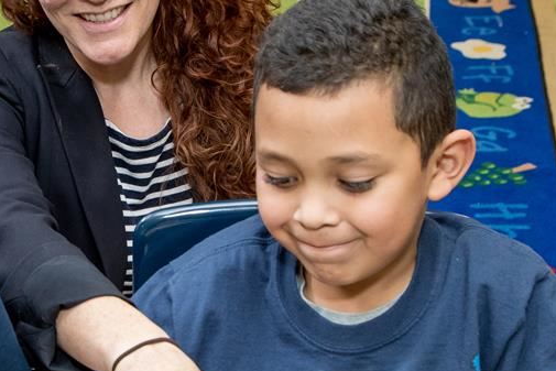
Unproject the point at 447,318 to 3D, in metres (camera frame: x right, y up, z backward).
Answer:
(0.15, -0.12, -1.15)

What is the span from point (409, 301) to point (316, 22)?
26cm

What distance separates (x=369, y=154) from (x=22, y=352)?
0.46 m

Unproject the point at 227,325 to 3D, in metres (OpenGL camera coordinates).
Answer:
(-0.05, -0.13, -1.19)

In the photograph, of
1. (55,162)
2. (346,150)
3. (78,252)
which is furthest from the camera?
(55,162)

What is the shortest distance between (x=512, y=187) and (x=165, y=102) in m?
1.76

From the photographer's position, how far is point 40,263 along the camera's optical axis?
129 cm

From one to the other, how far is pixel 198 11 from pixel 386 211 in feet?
2.08

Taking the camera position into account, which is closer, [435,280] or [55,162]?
[435,280]

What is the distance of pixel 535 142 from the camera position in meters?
3.50

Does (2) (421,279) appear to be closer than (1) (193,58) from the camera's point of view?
Yes

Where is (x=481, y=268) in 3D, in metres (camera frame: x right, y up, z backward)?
(0.18, -0.08, -1.17)

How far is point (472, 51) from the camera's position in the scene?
4.11 metres

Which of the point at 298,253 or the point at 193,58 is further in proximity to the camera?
the point at 193,58

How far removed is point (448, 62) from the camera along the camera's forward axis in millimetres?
1186

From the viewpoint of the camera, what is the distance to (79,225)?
1.58 metres

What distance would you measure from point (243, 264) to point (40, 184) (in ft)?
1.48

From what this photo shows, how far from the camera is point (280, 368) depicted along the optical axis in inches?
45.7

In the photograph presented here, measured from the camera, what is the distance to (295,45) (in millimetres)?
1108

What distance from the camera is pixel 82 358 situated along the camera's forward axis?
1.17 m

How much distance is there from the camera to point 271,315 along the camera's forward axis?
1177 millimetres

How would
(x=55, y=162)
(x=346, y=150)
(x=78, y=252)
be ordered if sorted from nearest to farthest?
(x=346, y=150) < (x=78, y=252) < (x=55, y=162)

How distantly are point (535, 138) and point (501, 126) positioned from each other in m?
0.11
